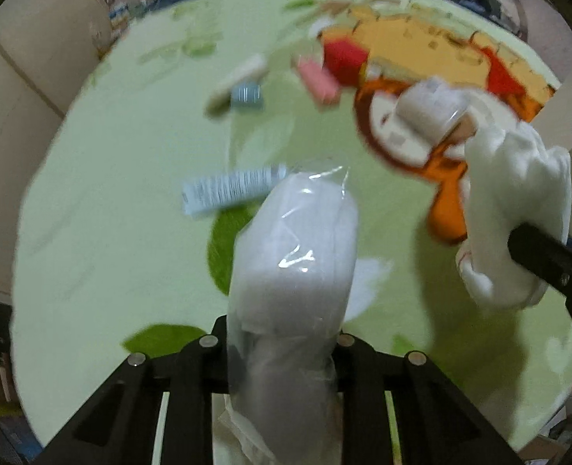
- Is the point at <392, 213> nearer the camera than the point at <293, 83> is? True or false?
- True.
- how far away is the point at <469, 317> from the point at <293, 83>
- Approximately 0.314 meters.
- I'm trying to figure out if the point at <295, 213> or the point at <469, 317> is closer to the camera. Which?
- The point at <295, 213> is closer to the camera.
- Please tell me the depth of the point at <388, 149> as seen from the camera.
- Close to 0.215 meters.
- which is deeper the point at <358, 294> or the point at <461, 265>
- The point at <358, 294>, it's more distant.
